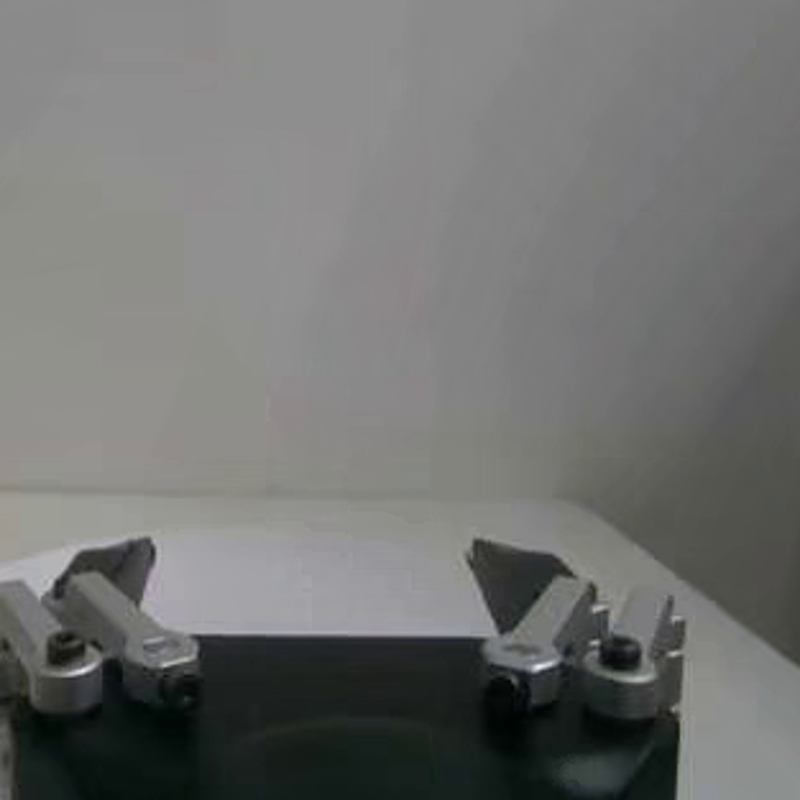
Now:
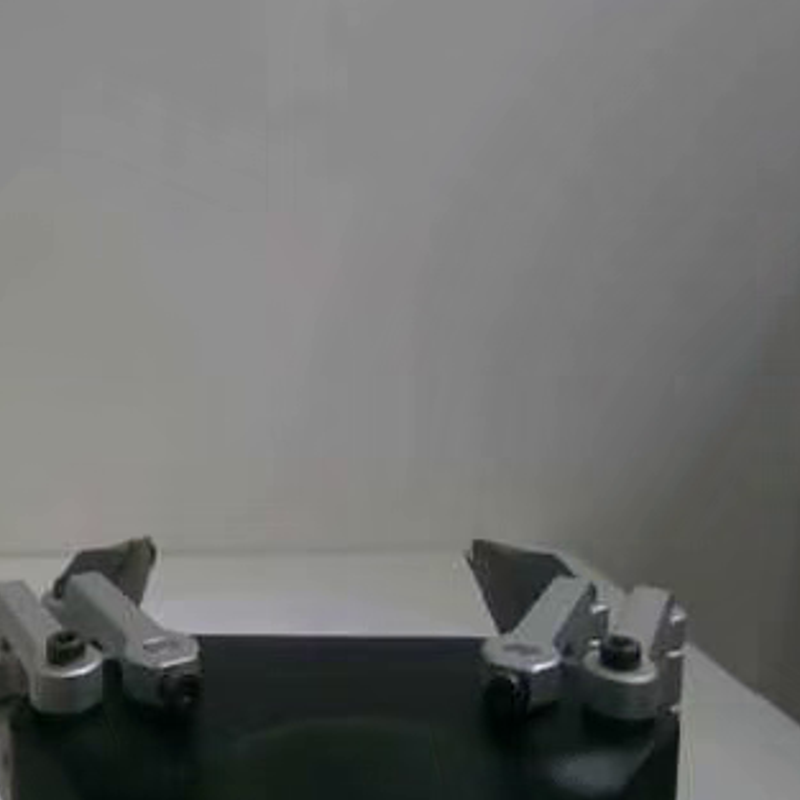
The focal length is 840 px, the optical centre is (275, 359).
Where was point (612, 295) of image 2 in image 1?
[629, 242]
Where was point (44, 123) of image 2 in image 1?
[53, 50]
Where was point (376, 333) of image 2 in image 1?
[387, 275]
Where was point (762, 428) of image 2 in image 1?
[779, 383]
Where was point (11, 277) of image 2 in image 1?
[18, 208]
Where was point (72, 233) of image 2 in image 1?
[80, 165]
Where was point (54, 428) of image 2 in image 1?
[59, 362]
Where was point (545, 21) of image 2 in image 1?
out of view
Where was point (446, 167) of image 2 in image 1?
[463, 105]
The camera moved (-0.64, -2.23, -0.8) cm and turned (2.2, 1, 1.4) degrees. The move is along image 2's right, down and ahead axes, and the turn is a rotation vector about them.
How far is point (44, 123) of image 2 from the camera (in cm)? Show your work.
Match in image 1: (53, 50)
Lens distortion: small
Corrected for the turn = (53, 50) rotated by (-2.2, -1, -1.4) degrees = (33, 90)
Parallax in y = 90 - 123 = -33 px
Pixels from centre = 90 - 359 = -269 px
Depth = (focal length × move down - pixels from centre × move ahead) / parallax = (840 × (-2.23) - (-269) × (-0.8)) / (-33) = (-1873.2 - 215.2) / (-33) = -2088.4 / (-33) = 63.3 cm
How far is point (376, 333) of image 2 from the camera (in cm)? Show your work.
Match in image 1: (387, 275)
Lens distortion: small
Corrected for the turn = (387, 275) rotated by (-2.2, -1, -1.4) degrees = (370, 305)
Parallax in y = 305 - 333 = -28 px
Pixels from centre = 305 - 359 = -54 px
Depth = (focal length × move down - pixels from centre × move ahead) / parallax = (840 × (-2.23) - (-54) × (-0.8)) / (-28) = (-1873.2 - 43.2) / (-28) = -1916.4 / (-28) = 68.4 cm
